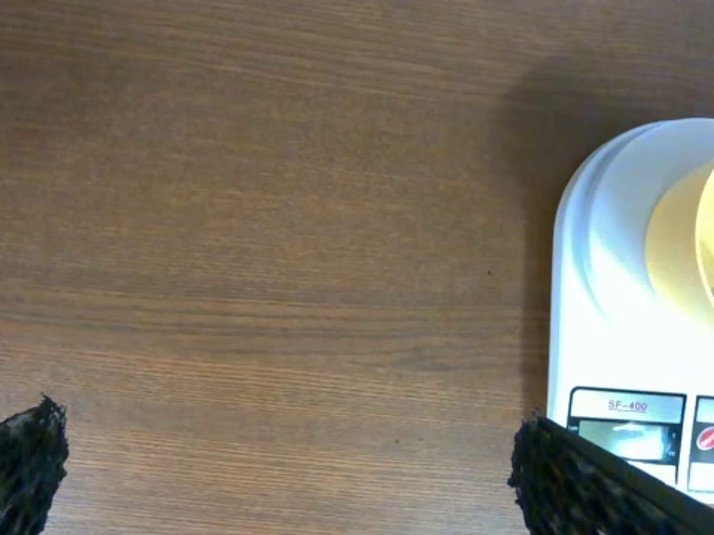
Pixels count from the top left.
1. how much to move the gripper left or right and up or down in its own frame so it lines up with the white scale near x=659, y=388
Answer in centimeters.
21 centimeters to the right / 11 centimeters down
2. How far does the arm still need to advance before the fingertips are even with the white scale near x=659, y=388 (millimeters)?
about 143 millimeters
